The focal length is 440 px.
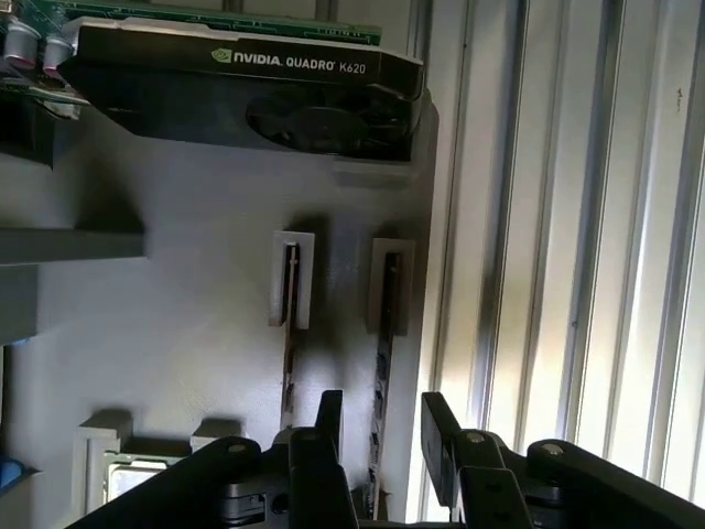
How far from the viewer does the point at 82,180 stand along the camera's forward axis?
0.18 meters

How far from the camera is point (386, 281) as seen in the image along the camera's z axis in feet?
0.52

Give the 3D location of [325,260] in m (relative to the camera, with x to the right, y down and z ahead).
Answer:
(-0.011, -0.003, 0.178)

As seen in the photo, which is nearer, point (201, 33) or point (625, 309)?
point (201, 33)

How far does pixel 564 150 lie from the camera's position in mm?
178

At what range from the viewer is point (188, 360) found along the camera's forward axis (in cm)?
18.1

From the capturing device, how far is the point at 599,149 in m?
0.18

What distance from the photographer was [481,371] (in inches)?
7.30

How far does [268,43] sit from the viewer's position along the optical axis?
0.10 m

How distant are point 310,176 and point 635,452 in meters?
0.18

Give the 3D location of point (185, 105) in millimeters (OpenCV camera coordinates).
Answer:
(-47, -46, 121)

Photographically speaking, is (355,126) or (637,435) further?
(637,435)

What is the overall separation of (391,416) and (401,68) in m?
0.14

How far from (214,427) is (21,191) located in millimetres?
125

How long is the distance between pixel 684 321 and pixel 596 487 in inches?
5.02

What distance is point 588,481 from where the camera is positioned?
0.318 feet

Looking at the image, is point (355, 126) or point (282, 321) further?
point (282, 321)

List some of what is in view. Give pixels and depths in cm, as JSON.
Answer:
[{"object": "graphics card", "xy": [243, 89], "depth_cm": 10.9}, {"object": "grey parts holder", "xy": [166, 332], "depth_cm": 18.0}, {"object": "ram", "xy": [386, 332], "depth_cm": 16.4}]
